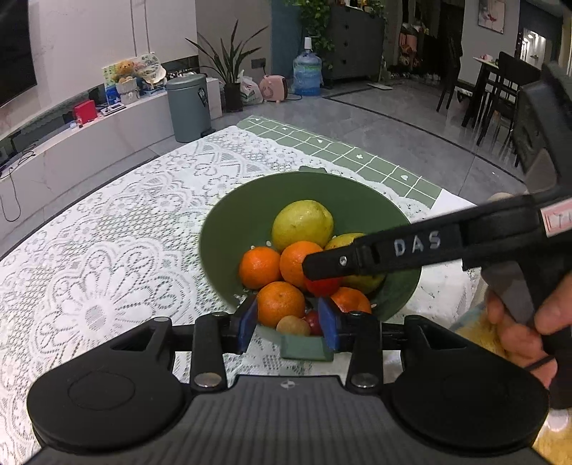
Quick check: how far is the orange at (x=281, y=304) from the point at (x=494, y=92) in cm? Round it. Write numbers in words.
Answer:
two hundred ninety-seven centimetres
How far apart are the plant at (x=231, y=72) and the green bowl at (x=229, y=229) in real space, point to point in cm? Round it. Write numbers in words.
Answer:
one hundred ninety-four centimetres
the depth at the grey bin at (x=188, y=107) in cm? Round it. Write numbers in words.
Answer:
one hundred thirty-six centimetres
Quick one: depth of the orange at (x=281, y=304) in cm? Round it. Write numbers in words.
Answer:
twenty-one centimetres
